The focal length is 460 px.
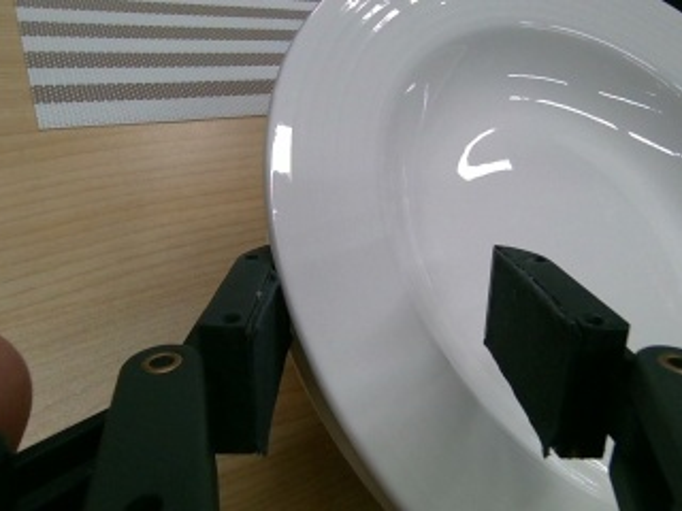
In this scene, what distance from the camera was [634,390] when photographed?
5.9 centimetres

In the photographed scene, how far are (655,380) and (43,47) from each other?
0.239 m

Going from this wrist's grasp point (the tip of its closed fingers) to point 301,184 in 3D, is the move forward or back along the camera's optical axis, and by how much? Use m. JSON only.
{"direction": "back", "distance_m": 0.018}

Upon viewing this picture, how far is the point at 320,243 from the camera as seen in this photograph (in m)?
0.091

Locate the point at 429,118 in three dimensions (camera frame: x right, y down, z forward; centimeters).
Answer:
(2.7, -4.3, 14.3)

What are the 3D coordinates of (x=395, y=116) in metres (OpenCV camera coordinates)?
(0.014, -0.036, 0.121)

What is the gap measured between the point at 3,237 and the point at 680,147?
0.238 metres

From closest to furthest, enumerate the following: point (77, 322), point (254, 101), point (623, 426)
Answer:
point (623, 426) → point (77, 322) → point (254, 101)

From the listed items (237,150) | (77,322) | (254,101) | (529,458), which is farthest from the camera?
(254,101)

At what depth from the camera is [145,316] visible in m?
0.141

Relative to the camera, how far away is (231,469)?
0.123 metres

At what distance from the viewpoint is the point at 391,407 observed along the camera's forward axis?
80 millimetres

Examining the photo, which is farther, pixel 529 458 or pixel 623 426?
pixel 529 458

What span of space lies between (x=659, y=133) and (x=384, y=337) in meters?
0.158

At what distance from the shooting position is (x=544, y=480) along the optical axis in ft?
0.257

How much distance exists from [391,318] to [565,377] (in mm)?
33

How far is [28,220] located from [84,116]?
0.053 meters

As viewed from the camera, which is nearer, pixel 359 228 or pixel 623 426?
pixel 623 426

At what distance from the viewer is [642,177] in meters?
0.175

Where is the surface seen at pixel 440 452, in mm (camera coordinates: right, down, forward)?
(17, 33, 77)

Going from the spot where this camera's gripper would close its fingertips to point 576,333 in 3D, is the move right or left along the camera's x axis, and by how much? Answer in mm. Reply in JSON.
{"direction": "right", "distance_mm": 21}

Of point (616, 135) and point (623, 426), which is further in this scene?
point (616, 135)

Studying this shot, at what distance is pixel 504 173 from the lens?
6.42 inches

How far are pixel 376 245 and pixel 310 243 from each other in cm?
1.4

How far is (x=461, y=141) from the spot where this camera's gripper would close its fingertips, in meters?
0.070

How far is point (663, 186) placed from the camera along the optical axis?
0.571 ft

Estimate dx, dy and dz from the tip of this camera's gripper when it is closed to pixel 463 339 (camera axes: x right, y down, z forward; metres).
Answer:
(0.019, 0.014, 0.002)
